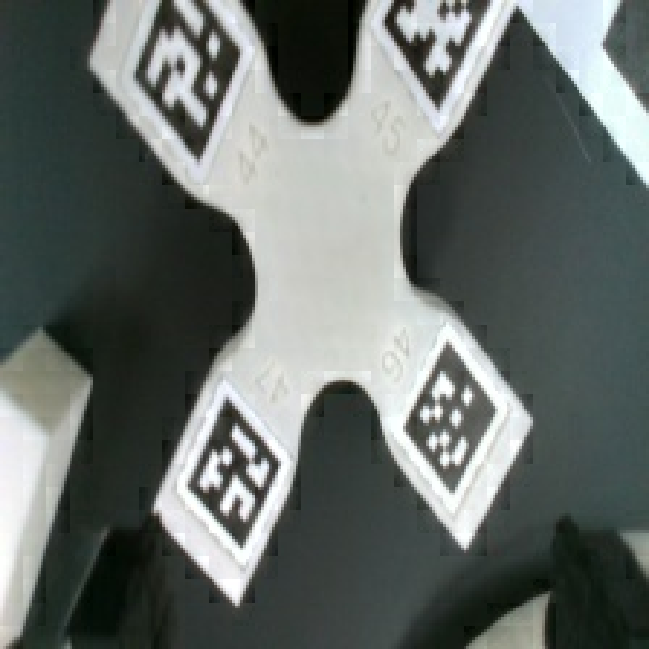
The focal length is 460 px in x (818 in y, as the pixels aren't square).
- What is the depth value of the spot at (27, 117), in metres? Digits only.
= 0.155
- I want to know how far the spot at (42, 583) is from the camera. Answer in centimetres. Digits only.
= 18.2
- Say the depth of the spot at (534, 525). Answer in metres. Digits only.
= 0.188
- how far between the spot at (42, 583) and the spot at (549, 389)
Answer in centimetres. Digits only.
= 20.5
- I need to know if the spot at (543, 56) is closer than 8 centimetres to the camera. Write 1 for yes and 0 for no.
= 0
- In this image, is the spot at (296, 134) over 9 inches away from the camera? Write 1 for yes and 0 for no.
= 0
